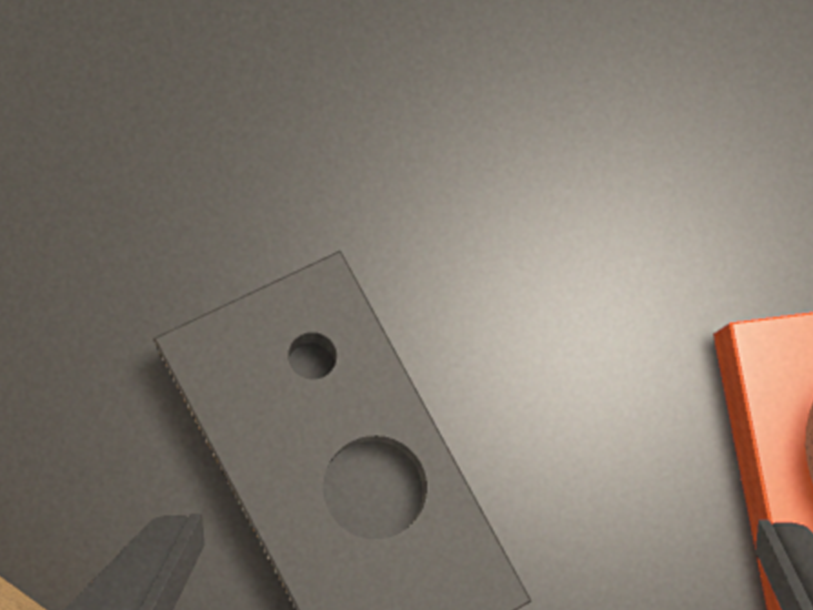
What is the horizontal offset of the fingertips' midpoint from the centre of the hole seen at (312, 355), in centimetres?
3.9 centimetres.
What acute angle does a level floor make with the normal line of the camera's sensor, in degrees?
74°.
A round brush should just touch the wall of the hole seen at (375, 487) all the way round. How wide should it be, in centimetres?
1.8 centimetres.
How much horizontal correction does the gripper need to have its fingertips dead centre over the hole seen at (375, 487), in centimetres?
1.4 centimetres.
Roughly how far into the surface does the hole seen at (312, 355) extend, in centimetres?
0.9 centimetres.
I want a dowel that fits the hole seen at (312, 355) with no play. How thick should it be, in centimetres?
0.8 centimetres.
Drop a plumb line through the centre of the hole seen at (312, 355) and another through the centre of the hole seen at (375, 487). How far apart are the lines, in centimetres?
2.5 centimetres.
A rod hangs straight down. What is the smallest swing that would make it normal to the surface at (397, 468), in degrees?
0°.
